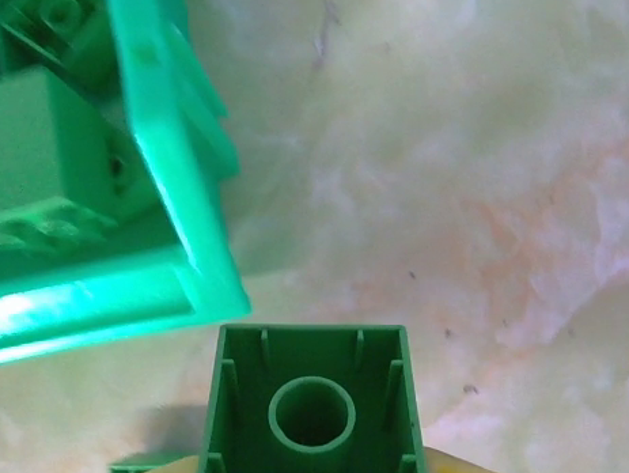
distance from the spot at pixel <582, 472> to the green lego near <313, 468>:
13 centimeters.
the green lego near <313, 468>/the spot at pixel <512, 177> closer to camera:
The green lego near <313, 468>.
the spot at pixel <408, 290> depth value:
18 centimeters.
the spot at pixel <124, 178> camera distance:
17 centimeters.
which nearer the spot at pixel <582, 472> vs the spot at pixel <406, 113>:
The spot at pixel <582, 472>.
